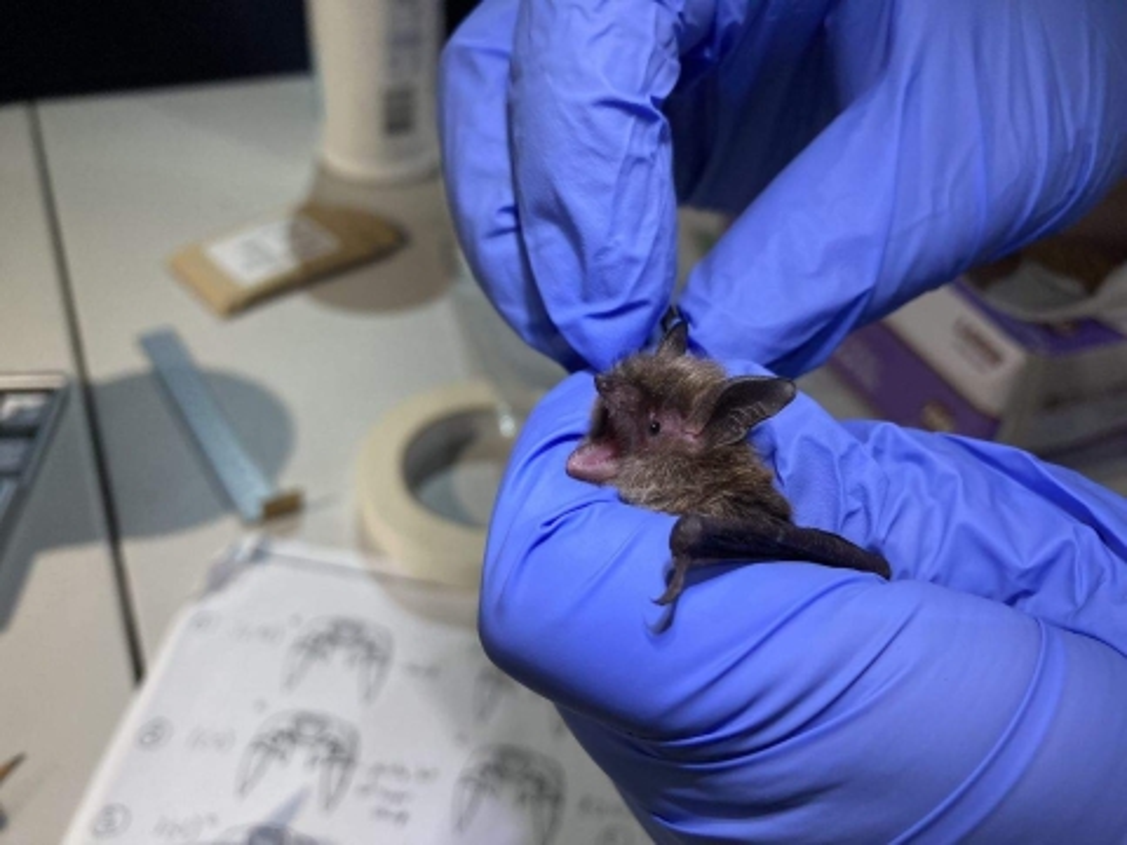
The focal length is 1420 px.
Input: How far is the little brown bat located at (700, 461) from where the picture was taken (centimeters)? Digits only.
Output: 17.3
